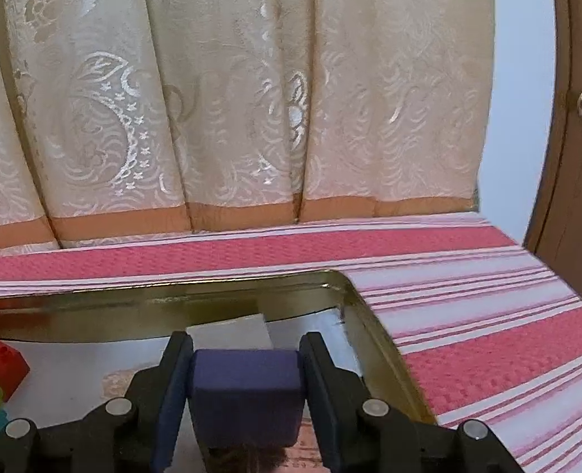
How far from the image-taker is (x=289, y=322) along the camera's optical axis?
0.733ft

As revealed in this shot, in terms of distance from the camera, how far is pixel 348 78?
29.7 centimetres

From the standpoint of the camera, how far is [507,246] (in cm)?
36.3

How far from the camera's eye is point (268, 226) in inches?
14.78

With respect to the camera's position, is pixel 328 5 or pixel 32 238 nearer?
pixel 328 5

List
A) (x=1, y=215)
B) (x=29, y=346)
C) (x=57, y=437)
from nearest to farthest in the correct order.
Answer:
(x=57, y=437), (x=29, y=346), (x=1, y=215)

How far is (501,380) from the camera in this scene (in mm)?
194

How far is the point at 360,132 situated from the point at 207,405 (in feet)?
1.00

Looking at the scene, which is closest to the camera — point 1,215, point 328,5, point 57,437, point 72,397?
point 57,437

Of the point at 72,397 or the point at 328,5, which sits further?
the point at 328,5

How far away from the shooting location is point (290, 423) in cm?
10.2

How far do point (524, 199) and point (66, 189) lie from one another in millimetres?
724

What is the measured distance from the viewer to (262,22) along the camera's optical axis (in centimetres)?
25.6

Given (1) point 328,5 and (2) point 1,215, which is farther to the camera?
(2) point 1,215

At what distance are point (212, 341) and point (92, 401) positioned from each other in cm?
8.2

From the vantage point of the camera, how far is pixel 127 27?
23.1 centimetres

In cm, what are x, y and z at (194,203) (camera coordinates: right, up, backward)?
(-10.0, 3.5, -35.0)

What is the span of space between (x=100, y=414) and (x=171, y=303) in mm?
143

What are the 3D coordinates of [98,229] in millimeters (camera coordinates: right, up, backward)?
(-206, 9, -329)

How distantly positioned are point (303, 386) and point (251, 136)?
26.9 centimetres

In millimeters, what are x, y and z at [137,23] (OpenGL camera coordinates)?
(-123, 185, -232)

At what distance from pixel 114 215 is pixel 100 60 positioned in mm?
162

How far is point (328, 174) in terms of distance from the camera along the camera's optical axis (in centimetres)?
35.5
